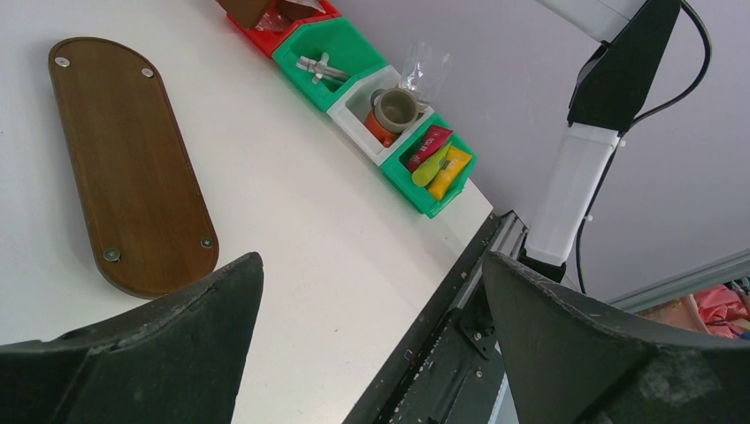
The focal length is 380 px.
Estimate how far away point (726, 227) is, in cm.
69.0
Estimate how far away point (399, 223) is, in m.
0.609
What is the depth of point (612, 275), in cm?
82.3
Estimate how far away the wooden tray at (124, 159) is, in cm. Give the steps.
Real size ~ 10.8 cm
Edge pixels: (75, 181), (184, 143)
Size in the image = sqrt((184 - 75)**2 + (181 - 143)**2) = 115 px
Depth = focal length * real size / size in the image = 380 * 10.8 / 115 = 35.7 cm
